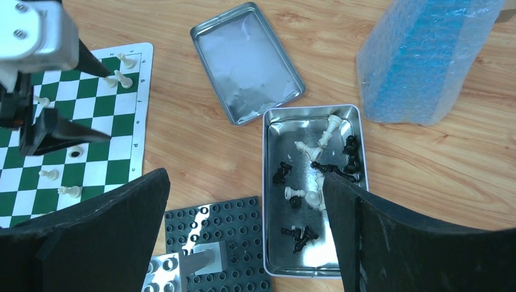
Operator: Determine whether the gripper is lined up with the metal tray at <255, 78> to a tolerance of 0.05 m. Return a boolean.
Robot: False
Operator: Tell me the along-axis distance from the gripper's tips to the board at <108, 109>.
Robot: 0.228 m along the approach axis.
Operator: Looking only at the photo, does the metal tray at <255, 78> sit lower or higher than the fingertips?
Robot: The metal tray at <255, 78> is higher in the photo.
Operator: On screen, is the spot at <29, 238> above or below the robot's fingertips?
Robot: In the image, the spot at <29, 238> is below the robot's fingertips.
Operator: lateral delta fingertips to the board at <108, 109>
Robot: Approximately 0.231 m to the left.
